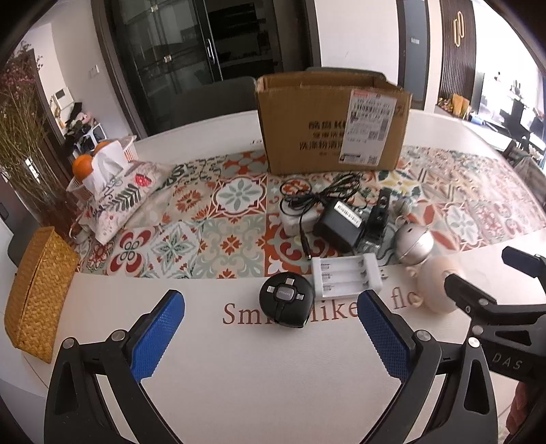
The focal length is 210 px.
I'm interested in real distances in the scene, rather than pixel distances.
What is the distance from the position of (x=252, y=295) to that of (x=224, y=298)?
34 mm

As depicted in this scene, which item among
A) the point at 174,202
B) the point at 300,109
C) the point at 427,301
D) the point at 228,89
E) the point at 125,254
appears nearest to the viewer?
the point at 427,301

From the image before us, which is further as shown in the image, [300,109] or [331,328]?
[300,109]

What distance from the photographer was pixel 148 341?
0.225 feet

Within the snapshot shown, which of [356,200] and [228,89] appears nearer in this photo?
[356,200]

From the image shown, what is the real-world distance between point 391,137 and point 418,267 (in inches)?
8.06

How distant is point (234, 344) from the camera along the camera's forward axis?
7.75 inches

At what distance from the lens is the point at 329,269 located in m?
0.225

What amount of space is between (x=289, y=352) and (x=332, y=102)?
0.307 meters

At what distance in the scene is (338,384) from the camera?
15.6 cm

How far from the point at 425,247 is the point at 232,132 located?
52.0cm

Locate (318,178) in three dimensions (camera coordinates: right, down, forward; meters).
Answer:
(0.081, -0.090, 0.338)

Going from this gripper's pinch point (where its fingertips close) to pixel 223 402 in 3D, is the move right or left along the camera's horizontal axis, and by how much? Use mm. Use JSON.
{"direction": "left", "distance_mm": 48}

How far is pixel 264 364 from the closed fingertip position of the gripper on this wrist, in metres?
0.109

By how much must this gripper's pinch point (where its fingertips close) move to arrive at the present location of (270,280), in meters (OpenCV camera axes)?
(0.000, 0.015, 0.083)

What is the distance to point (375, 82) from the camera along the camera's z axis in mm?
302

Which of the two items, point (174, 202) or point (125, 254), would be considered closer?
point (125, 254)

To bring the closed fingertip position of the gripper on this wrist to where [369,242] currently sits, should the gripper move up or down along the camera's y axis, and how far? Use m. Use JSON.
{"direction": "up", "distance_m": 0.023}

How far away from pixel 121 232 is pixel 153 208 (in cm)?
8.3

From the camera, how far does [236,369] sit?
0.587 feet

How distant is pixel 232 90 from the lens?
2.050ft

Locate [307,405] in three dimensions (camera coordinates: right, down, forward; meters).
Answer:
(0.035, 0.164, 0.147)

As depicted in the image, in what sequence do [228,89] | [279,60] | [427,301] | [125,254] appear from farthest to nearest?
[279,60], [228,89], [125,254], [427,301]

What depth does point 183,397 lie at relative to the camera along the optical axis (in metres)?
0.160

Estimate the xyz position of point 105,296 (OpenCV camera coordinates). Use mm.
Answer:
(-266, 104, 248)

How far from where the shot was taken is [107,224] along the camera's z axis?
0.296 m

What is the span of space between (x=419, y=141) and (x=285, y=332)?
1.759 feet
